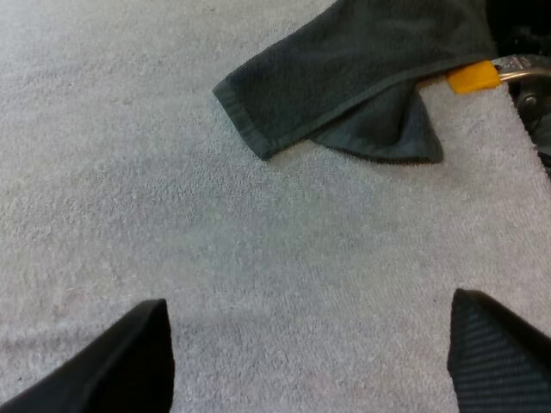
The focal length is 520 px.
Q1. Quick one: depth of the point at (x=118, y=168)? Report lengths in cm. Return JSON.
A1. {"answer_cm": 36.5}

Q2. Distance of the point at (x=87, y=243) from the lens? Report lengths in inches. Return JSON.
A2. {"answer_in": 13.1}

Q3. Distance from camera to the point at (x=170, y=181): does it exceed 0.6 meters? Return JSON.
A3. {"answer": false}

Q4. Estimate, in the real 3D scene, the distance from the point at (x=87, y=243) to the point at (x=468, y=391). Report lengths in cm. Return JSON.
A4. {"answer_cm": 27.7}

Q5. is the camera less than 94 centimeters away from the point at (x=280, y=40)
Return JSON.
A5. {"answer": true}

